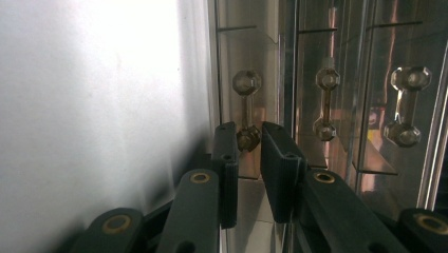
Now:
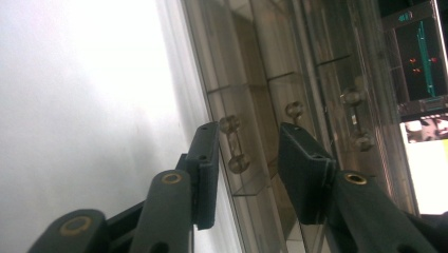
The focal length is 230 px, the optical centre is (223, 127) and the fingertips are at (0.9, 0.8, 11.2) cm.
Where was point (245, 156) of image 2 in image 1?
[257, 130]
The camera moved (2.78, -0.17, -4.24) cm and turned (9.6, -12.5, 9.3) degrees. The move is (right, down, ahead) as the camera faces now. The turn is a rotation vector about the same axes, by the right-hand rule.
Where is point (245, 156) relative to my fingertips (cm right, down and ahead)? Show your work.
Match in image 1: (257, 130)
Lens distortion: small
Corrected for the turn = (257, 130) rotated by (-9.6, 12.5, -9.3) degrees = (315, 160)
Shift in x = 315 - 245 = 70 px
Pixels from centre = 315 - 223 = 92 px
Depth = (focal length × move right - pixels from centre × move ahead) / shift = (230 × 2.78 - 92 × (-4.24)) / 70 = (639.4 - (-390.08)) / 70 = 1029.48 / 70 = 14.7 cm
Right of the camera = (x - centre x) × depth / focal length = (245 - 223) × 14.7 / 230 = 1.4 cm
Down from the camera = (y - centre y) × depth / focal length = (156 - 127) × 14.7 / 230 = 1.9 cm
Offset = (right, down, depth) - fingertips = (1.4, 1.9, 14.7) - (0.9, 0.8, 11.2) = (0.5, 1.1, 3.5) cm
If I closed now, would that point be between the fingertips? no
